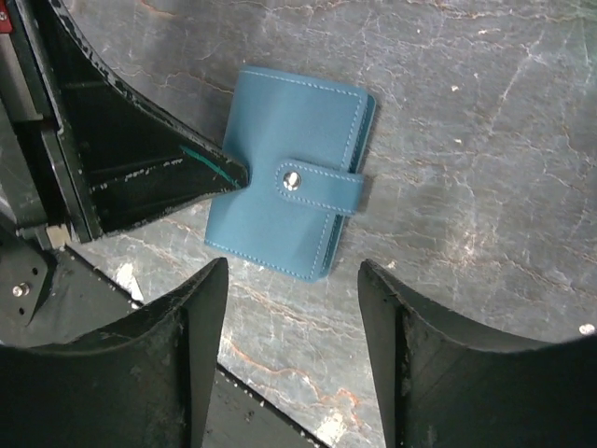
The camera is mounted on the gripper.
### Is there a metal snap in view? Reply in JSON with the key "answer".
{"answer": "yes"}

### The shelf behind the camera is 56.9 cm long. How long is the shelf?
The shelf is 56.9 cm long.

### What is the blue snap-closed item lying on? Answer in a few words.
a grey speckled surface

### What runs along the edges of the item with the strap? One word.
Stitching

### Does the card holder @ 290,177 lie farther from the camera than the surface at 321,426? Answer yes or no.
no

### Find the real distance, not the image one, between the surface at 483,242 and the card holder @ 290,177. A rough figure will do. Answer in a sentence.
I'd say 105 millimetres.

